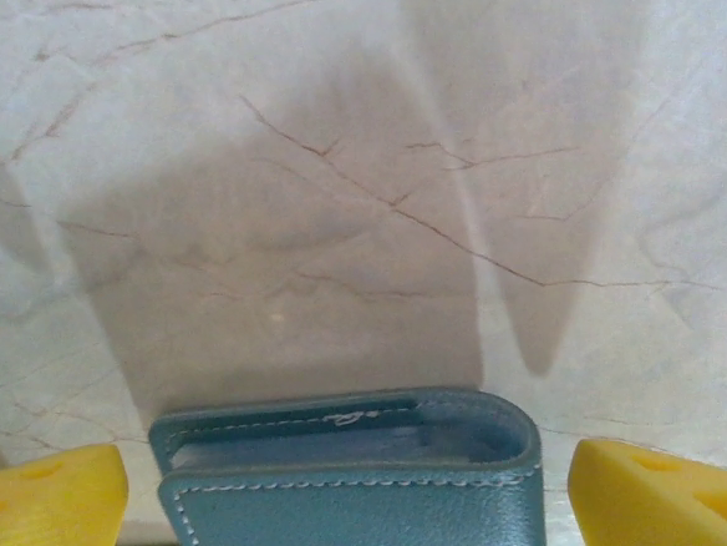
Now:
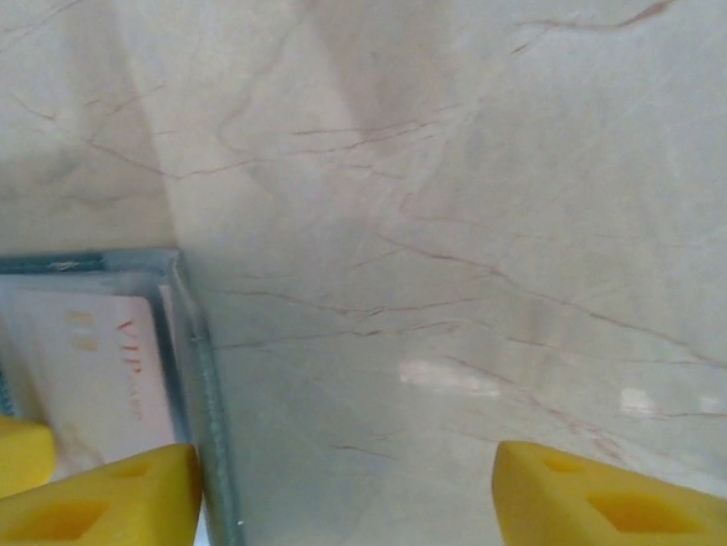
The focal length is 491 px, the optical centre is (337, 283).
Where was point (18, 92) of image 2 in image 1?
[260, 96]
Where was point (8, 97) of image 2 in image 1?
[233, 100]
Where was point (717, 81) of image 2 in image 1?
out of view
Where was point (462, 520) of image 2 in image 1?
out of view
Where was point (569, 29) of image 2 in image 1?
out of view
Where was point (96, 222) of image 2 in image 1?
[363, 320]
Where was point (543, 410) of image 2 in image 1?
out of view
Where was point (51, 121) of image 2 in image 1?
[320, 157]
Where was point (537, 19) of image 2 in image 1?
out of view
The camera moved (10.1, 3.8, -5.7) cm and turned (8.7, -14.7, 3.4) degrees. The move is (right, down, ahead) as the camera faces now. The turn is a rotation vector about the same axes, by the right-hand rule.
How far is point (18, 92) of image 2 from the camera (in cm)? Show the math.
Match in image 1: (260, 96)
Lens distortion: small
Without the rotation = (260, 96) rotated by (-8.7, 14.7, -3.4) degrees = (379, 180)
Parallax in x = 379 - 18 = 361 px
Pixels from centre = 379 - 337 = 42 px
Depth = (focal length · move right - pixels from centre · move ahead) / parallax = (491 · 10.1 - 42 · (-5.7)) / 361 = (4959.1 - (-239.4)) / 361 = 5198.5 / 361 = 14.4 cm
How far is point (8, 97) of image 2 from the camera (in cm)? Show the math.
Match in image 1: (233, 100)
Lens distortion: small
Without the rotation = (233, 100) rotated by (-8.7, 14.7, -3.4) degrees = (354, 187)
Parallax in x = 354 - 8 = 346 px
Pixels from centre = 354 - 337 = 17 px
Depth = (focal length · move right - pixels from centre · move ahead) / parallax = (491 · 10.1 - 17 · (-5.7)) / 346 = (4959.1 - (-96.9)) / 346 = 5056 / 346 = 14.6 cm
